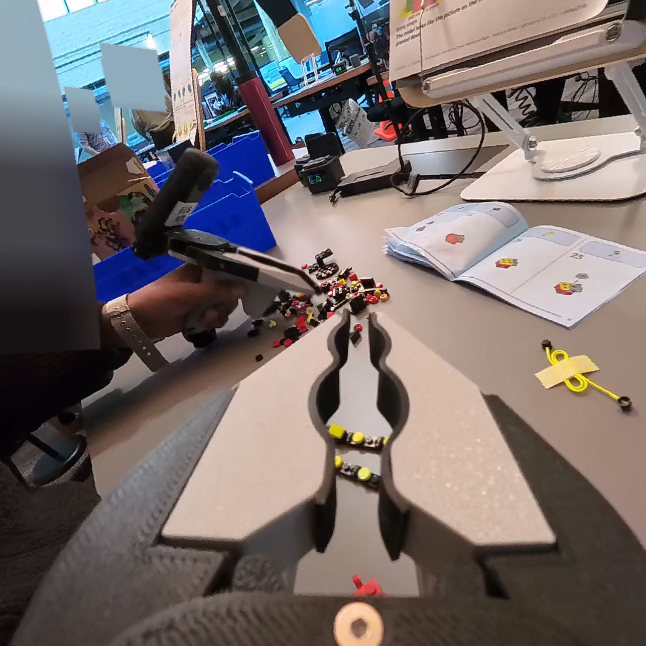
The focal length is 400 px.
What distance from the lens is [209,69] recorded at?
499.5 cm

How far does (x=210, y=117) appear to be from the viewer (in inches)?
189.33

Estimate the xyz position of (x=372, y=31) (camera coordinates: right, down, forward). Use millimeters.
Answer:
(266, -1462, 2144)

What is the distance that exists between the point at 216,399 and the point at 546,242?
357mm

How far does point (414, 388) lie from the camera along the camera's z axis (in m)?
0.094

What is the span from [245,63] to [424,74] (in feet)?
4.851

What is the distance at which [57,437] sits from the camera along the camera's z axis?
1.976m

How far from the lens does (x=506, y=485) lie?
6.8 centimetres

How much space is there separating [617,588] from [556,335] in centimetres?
25.5

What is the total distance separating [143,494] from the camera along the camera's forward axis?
72 millimetres

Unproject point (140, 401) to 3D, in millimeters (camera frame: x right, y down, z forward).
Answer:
(-196, 88, 458)

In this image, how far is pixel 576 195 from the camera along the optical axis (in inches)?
15.98

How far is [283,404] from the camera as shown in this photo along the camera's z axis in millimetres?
91

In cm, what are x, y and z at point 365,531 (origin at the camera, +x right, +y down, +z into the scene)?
(2.5, 11.8, 21.8)

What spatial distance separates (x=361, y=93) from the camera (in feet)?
8.325
